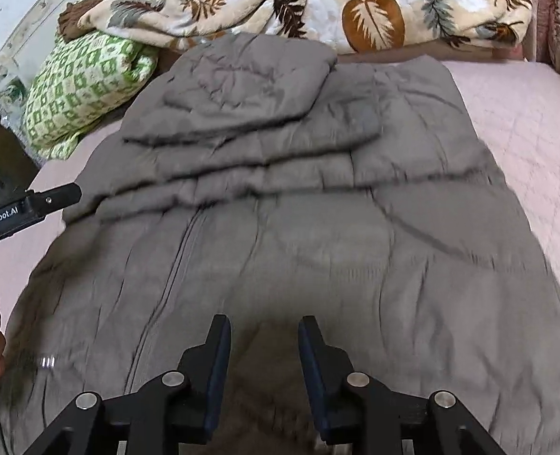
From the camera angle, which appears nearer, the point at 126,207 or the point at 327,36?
the point at 126,207

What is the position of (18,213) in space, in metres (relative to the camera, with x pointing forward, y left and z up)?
(0.137, 0.174, 0.013)

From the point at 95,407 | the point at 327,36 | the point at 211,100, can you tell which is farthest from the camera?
the point at 327,36

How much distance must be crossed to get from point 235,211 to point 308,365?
0.555ft

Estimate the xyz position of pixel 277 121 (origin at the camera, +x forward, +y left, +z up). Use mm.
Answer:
(241, 1, 92)

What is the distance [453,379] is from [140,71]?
66.5 centimetres

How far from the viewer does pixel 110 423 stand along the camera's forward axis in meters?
0.06

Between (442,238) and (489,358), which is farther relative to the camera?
(442,238)

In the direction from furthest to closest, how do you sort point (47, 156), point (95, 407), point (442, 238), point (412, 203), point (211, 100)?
point (47, 156) → point (211, 100) → point (412, 203) → point (442, 238) → point (95, 407)

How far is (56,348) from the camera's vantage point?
0.620 ft

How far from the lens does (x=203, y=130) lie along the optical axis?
249mm

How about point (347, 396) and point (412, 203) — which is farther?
point (412, 203)

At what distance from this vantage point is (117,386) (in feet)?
0.50

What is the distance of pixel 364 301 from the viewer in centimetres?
15.7

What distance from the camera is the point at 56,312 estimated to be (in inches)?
8.60

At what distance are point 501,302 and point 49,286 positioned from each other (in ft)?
1.31

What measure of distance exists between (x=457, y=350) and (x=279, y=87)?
0.25 metres

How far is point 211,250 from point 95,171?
21.9cm

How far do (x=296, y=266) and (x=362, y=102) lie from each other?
14.6 centimetres

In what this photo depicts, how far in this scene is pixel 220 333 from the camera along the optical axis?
0.10m

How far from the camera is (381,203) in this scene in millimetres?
202

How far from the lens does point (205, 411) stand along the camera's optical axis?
0.209 feet

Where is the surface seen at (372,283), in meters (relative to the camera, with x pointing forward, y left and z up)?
(0.162, -0.055, -0.032)
